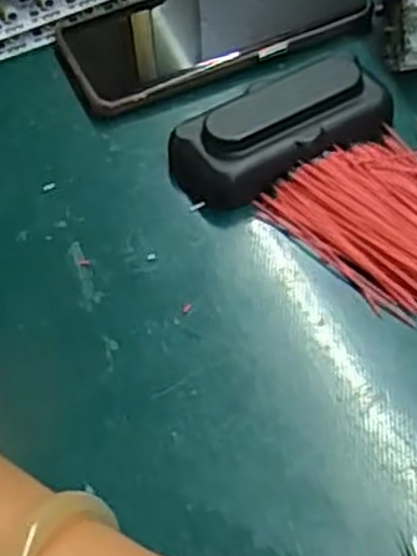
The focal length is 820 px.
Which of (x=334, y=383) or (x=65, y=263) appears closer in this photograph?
(x=334, y=383)

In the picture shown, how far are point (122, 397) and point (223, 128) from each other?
135 millimetres

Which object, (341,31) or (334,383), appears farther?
(341,31)

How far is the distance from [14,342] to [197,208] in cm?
10.6

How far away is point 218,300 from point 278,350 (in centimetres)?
3.6

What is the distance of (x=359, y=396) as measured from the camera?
0.323m

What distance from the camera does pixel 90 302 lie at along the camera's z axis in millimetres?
358

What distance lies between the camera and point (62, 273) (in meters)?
0.367

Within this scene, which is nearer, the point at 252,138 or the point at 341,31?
the point at 252,138

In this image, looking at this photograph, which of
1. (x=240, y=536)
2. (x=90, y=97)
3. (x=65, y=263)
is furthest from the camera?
(x=90, y=97)

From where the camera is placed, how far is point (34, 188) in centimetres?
39.8

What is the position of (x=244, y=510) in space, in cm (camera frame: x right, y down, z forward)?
(1.3, 8.5, 30.0)

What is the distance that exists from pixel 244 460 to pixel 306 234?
11.3cm

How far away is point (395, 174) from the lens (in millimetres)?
378

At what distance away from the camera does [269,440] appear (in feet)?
1.031

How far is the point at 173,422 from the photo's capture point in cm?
32.1

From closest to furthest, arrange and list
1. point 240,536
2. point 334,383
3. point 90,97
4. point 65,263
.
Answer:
point 240,536 → point 334,383 → point 65,263 → point 90,97

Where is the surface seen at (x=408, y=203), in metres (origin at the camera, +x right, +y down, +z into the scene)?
(0.090, -0.033, 0.368)

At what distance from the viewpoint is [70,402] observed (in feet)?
1.079

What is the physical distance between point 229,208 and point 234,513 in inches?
5.77

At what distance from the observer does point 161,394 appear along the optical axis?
33.0cm

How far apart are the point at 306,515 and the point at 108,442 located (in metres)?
0.080

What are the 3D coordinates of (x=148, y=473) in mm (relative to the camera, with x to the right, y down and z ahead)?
(-23, 74, 308)
